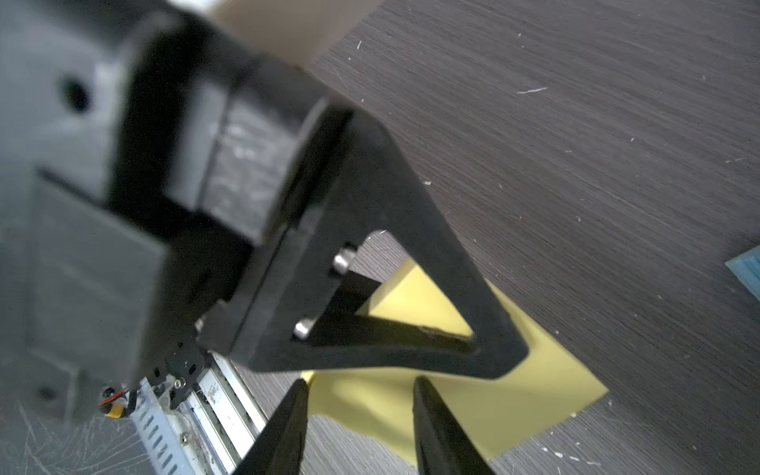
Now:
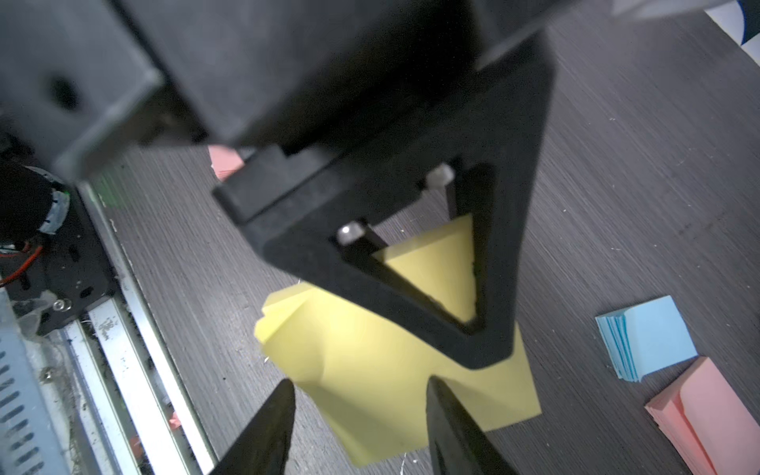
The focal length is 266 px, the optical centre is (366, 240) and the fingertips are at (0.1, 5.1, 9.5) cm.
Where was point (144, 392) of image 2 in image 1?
[248, 442]
